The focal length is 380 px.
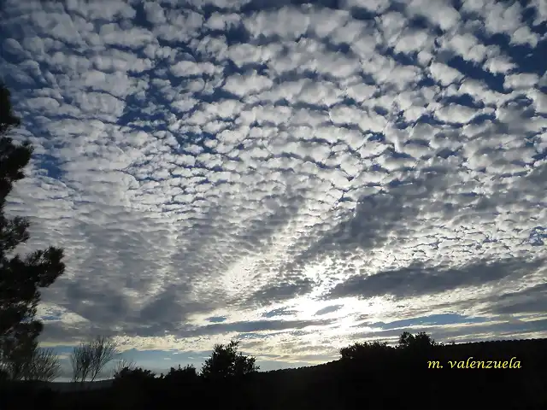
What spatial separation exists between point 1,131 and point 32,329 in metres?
11.5

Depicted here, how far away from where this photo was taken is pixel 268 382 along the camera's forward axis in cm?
2862

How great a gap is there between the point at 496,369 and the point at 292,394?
1292 centimetres

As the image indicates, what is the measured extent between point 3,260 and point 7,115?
323 inches

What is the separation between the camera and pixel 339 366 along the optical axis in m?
28.3

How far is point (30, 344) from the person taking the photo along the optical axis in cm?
2248

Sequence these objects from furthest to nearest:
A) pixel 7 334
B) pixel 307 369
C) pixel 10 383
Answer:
pixel 307 369 → pixel 10 383 → pixel 7 334

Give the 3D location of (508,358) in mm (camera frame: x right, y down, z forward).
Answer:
(14200, 9285, 23047)

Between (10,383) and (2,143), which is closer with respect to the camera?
(2,143)

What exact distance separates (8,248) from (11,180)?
377cm

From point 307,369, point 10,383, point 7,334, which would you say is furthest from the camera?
point 307,369

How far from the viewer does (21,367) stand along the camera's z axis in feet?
115

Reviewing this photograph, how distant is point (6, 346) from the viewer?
69.5 feet

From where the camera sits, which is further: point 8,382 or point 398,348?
point 398,348

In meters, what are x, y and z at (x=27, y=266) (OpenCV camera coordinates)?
(-13.92, 3.46, 21.58)

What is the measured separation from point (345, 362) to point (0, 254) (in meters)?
23.5

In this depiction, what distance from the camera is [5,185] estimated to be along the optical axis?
20.9m

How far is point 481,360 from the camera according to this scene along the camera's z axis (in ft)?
76.5

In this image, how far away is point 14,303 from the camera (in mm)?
21328

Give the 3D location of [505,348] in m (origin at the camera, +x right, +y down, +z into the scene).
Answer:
(14.96, 9.28, 24.55)

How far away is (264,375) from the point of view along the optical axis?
99.0 feet

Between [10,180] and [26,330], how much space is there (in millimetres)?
8524

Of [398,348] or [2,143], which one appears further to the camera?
[398,348]
